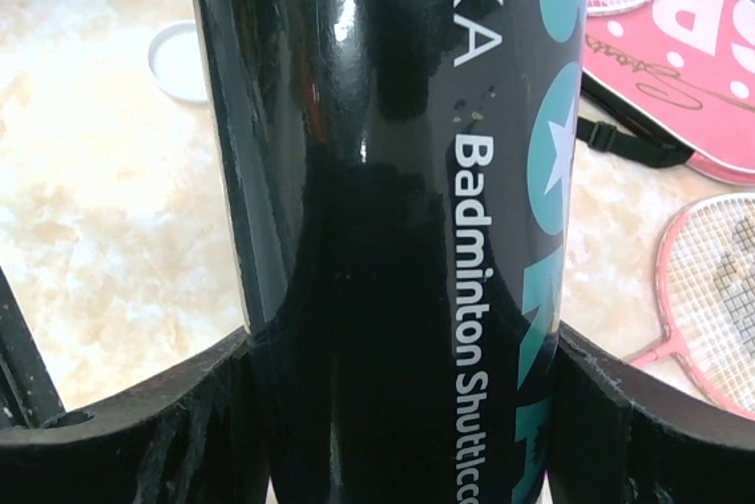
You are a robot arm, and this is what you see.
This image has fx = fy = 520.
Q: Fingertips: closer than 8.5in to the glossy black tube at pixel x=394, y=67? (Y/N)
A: Y.
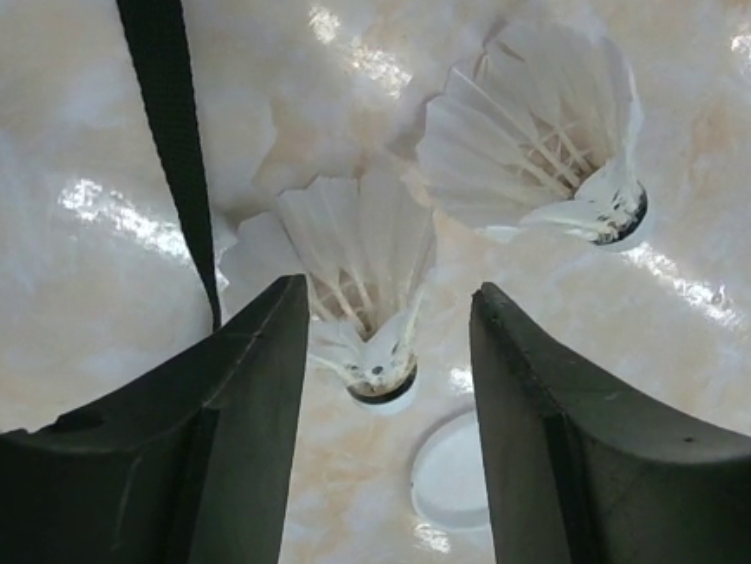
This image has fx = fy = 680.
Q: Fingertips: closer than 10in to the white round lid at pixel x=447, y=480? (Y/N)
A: Y.
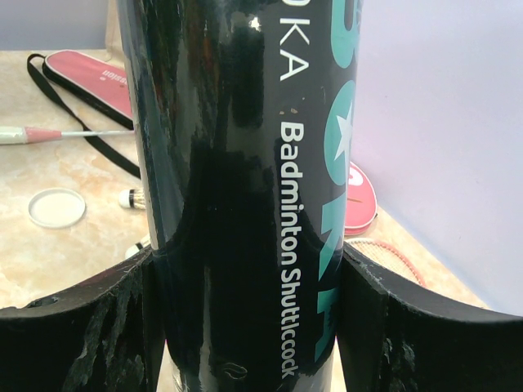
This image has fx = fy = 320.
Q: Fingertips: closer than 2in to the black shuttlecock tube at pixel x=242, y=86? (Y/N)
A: N.
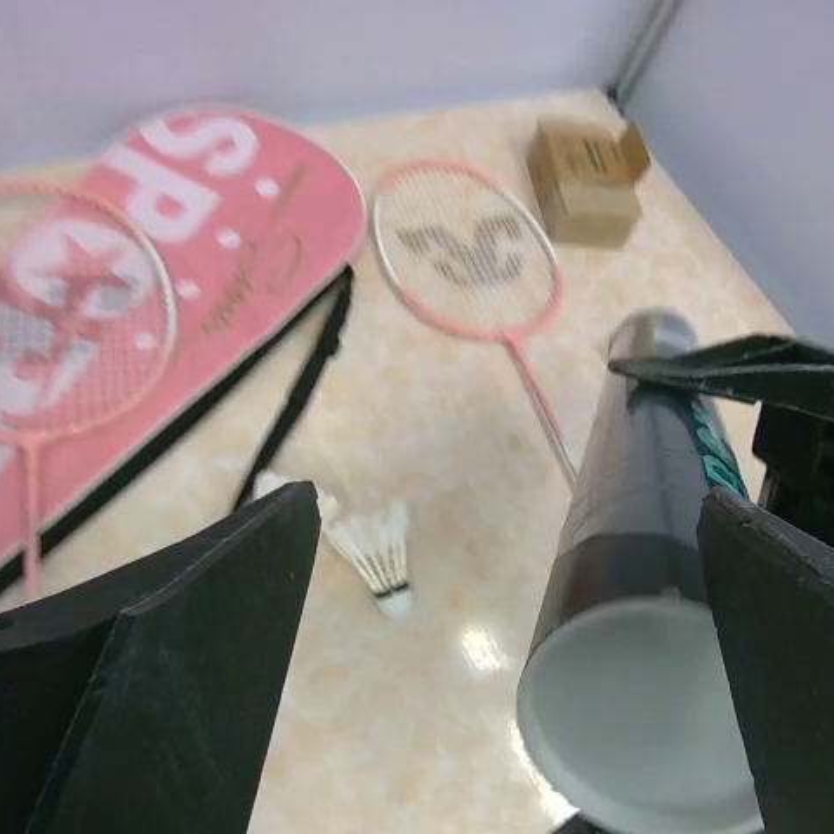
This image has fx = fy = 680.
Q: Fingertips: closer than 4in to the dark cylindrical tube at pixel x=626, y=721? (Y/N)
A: Y.
